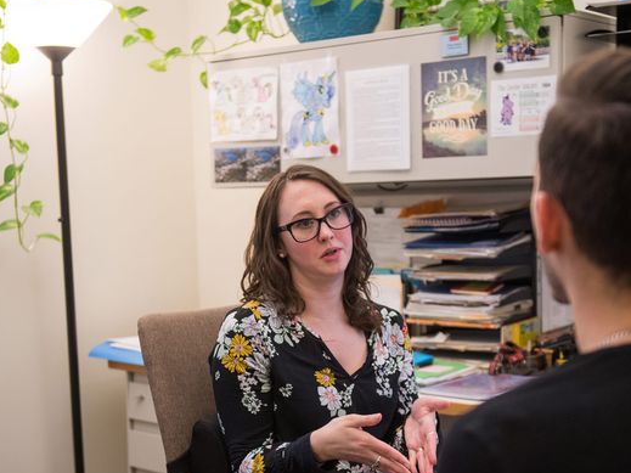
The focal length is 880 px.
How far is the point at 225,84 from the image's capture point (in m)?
2.51

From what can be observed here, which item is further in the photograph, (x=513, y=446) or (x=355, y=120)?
(x=355, y=120)

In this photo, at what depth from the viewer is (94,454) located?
2.92 m

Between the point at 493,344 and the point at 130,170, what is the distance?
142 cm

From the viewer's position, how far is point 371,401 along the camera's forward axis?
1703mm

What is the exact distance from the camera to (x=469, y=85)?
2084 mm

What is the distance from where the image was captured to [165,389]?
69.4 inches

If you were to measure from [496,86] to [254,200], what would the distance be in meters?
1.22

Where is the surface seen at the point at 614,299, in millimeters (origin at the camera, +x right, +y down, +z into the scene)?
(258, 54, 756)

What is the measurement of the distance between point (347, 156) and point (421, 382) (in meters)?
0.63

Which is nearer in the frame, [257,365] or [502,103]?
[257,365]

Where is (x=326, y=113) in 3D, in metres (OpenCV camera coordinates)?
(0.03, -0.32, 2.32)

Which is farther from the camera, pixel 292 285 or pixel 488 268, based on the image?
pixel 488 268

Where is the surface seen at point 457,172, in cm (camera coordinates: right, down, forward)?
(34, -16, 213)

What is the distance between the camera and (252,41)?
2.77 m

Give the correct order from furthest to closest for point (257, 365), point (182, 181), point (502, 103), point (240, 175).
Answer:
point (182, 181), point (240, 175), point (502, 103), point (257, 365)

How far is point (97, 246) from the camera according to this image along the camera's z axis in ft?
9.56

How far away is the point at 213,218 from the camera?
319cm

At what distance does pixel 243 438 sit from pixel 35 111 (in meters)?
1.50

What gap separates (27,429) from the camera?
274 cm

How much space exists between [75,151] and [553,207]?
231 centimetres

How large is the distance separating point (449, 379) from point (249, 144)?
0.88m

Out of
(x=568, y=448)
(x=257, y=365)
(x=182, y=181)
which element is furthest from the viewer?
(x=182, y=181)
